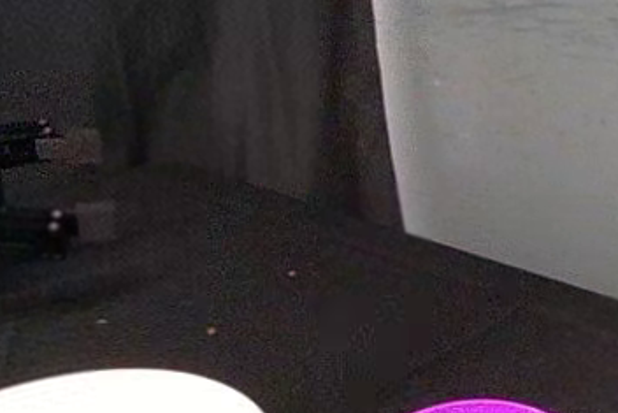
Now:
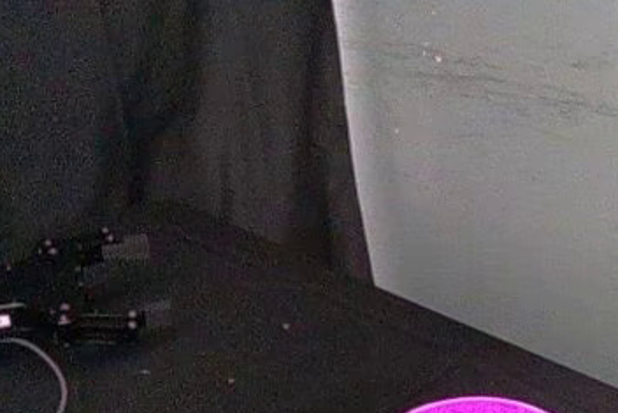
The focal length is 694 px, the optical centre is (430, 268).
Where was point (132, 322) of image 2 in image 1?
[54, 223]
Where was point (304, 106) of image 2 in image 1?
[330, 54]
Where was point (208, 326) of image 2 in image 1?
[194, 274]
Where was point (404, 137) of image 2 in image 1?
[445, 90]
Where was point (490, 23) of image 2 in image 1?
out of view
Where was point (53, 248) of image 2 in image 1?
out of view
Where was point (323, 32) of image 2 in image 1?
out of view
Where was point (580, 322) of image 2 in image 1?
out of view
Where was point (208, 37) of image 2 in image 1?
out of view
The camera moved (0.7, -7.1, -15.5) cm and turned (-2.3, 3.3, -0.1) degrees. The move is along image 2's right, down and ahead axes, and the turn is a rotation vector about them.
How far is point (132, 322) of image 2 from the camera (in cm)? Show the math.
In image 1: (54, 223)
Lens distortion: small
Corrected for the turn = (54, 223) rotated by (2.3, -3.3, 0.1) degrees = (-1, 192)
Disparity in x = -1 - 132 = -133 px
Pixels from centre = -1 - 430 = -431 px
Depth = (focal length * move right - pixels from centre * move ahead) / disparity = (694 * 0.7 - (-431) * (-15.5)) / (-133) = (485.8 - 6680.5) / (-133) = -6194.7 / (-133) = 46.6 cm
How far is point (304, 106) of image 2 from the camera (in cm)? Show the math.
In image 1: (330, 54)
Lens distortion: small
Corrected for the turn = (330, 54) rotated by (2.3, -3.3, 0.1) degrees = (288, 21)
Disparity in y = 21 - 106 = -85 px
Pixels from centre = 21 - 268 = -247 px
Depth = (focal length * move down - pixels from centre * move ahead) / disparity = (694 * (-7.1) - (-247) * (-15.5)) / (-85) = (-4927.4 - 3828.5) / (-85) = -8755.9 / (-85) = 103.0 cm
